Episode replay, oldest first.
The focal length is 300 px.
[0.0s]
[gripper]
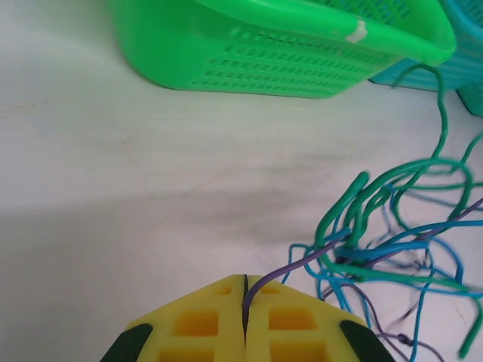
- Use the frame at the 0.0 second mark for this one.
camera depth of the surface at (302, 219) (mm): 202
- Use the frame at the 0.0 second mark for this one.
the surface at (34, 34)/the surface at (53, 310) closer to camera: surface at (53, 310)
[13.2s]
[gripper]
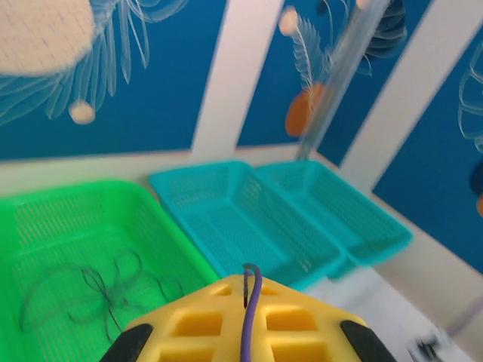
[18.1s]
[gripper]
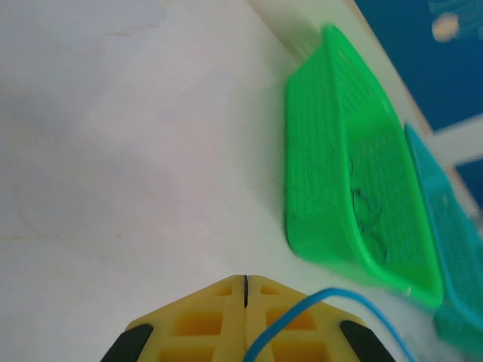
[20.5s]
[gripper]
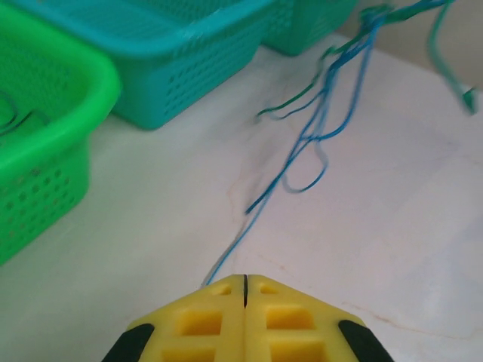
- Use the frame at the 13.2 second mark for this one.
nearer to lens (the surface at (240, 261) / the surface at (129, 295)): surface at (129, 295)
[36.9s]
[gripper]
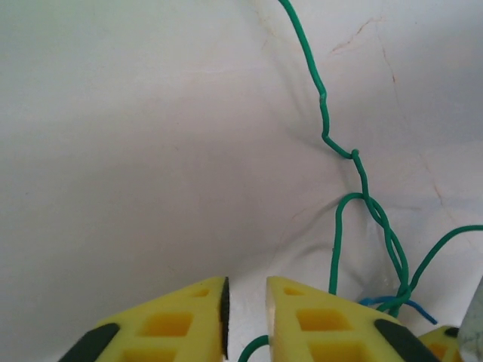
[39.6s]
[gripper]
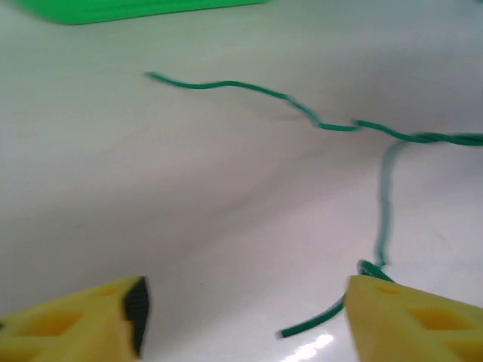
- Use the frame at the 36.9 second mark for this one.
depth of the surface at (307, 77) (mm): 148
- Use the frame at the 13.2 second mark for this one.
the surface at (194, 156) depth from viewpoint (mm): 684
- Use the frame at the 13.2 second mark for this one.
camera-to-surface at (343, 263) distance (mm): 587
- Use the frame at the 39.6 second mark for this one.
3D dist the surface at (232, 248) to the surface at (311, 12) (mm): 216
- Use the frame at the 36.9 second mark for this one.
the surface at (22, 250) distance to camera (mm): 103
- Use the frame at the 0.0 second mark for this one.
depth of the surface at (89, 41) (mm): 177
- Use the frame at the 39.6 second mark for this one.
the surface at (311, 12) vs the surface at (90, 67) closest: surface at (90, 67)
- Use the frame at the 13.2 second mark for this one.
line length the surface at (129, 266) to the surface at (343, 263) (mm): 406
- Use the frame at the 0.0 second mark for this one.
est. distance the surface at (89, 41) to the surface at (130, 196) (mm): 101
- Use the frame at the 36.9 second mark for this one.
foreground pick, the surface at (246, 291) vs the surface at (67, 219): surface at (67, 219)
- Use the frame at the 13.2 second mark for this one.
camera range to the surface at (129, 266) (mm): 519
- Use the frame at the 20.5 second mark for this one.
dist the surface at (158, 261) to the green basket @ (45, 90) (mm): 148
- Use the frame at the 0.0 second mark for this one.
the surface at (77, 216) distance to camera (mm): 136
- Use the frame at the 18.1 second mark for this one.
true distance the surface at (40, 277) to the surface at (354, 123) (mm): 545
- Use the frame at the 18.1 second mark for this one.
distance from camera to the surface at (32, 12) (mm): 211
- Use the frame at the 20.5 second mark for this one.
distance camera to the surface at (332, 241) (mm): 234
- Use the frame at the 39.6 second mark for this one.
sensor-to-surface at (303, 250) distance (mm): 185
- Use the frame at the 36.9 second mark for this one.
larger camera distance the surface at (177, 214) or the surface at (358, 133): surface at (358, 133)
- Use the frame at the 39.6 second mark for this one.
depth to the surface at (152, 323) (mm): 143
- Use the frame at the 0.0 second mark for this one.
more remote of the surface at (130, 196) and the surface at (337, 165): surface at (337, 165)
